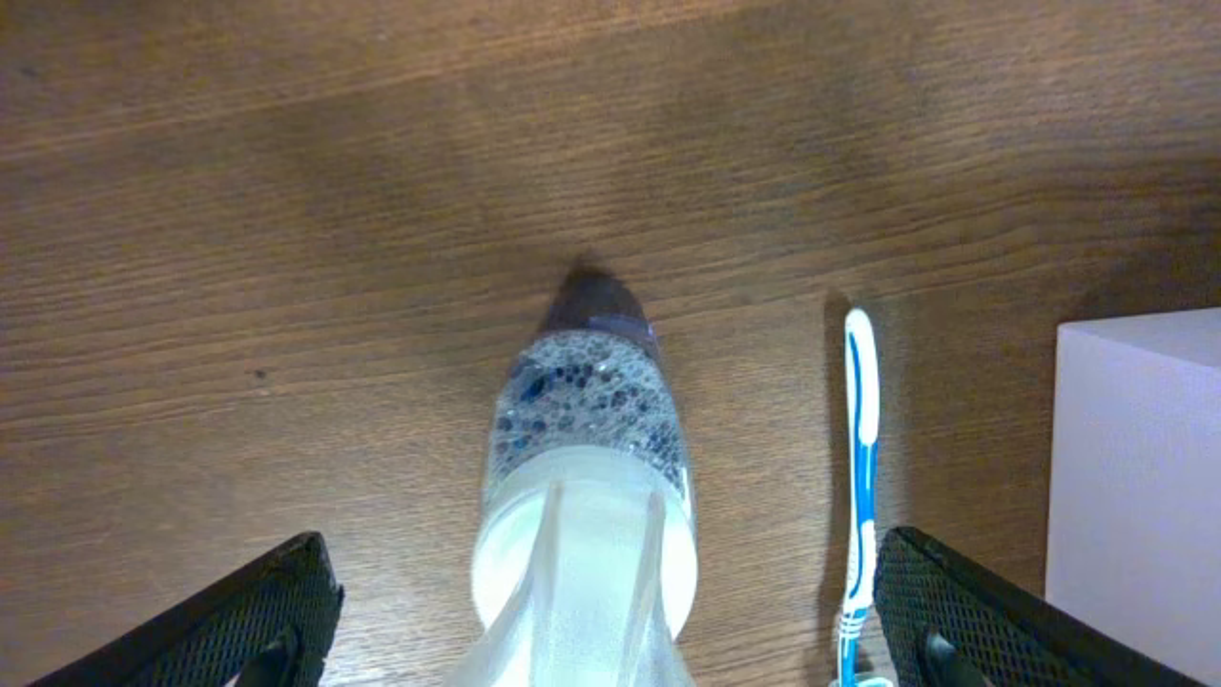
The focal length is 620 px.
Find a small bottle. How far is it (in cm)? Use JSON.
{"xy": [582, 569], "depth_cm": 9.6}
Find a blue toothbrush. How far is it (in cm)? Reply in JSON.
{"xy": [859, 331], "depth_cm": 21.7}
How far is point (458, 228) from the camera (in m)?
0.223
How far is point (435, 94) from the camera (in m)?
0.214
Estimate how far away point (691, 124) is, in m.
0.213
